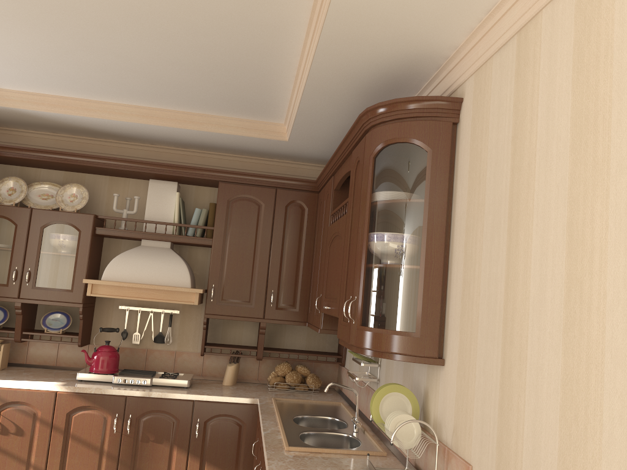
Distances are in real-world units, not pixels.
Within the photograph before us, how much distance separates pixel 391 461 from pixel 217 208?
210cm

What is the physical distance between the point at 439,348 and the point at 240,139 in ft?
7.07

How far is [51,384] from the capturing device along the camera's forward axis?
3283mm

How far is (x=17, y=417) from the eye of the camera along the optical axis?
126 inches

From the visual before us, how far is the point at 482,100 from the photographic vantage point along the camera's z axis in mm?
1916

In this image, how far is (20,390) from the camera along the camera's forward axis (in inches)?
127

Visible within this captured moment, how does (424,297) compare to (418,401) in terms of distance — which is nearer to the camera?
(424,297)

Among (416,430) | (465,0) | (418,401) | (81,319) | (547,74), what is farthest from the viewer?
(81,319)

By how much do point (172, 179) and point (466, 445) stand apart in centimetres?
282

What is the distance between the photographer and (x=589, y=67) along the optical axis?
4.26ft

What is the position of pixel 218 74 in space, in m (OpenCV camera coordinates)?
(-0.50, -0.84, 2.83)

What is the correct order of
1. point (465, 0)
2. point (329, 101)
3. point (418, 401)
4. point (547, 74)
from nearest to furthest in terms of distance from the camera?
1. point (547, 74)
2. point (465, 0)
3. point (418, 401)
4. point (329, 101)

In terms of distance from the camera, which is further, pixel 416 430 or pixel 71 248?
pixel 71 248

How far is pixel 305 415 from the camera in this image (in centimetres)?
303

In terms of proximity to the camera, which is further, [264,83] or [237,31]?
[264,83]

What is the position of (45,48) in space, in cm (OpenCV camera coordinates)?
(-133, -93, 270)

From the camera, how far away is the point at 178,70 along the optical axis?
111 inches

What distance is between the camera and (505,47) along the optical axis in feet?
5.81

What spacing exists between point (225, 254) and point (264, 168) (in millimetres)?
781

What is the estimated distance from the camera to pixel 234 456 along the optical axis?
3333mm

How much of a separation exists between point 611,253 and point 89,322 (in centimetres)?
348

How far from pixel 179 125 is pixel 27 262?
1.35m

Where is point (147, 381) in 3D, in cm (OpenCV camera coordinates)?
(-105, 93, 344)
